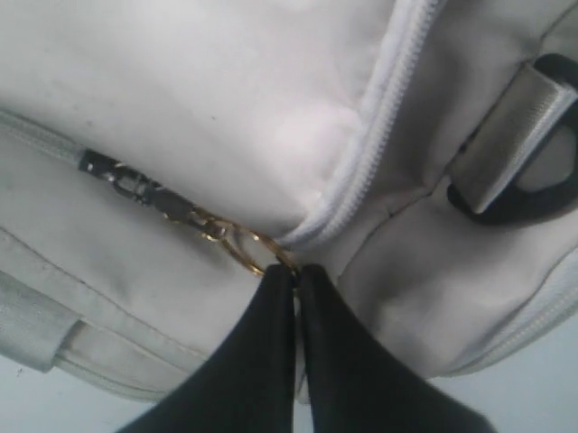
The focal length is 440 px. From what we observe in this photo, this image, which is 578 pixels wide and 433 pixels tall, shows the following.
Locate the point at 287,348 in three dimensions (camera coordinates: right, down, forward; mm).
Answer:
(0, 32, 93)

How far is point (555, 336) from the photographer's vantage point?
12.07 inches

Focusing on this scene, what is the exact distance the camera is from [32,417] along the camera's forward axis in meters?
0.283

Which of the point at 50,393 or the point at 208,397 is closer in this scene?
the point at 208,397

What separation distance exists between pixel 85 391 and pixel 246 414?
268mm

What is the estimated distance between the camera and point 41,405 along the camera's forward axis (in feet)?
0.926

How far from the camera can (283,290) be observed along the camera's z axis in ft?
0.354

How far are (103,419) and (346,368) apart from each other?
0.270m

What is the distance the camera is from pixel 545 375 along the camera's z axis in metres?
0.309

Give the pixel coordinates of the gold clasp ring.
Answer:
[240, 244]

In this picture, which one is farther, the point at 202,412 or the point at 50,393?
the point at 50,393

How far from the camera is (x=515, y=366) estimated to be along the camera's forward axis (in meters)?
0.307

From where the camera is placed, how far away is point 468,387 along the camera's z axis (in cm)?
30.4

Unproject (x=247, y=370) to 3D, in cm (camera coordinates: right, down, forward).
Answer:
(-0.7, 2.9, 7.5)

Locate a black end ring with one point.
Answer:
(532, 194)

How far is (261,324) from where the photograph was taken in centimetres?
9.0

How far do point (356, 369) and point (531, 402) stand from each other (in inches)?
11.98

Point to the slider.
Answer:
[116, 177]
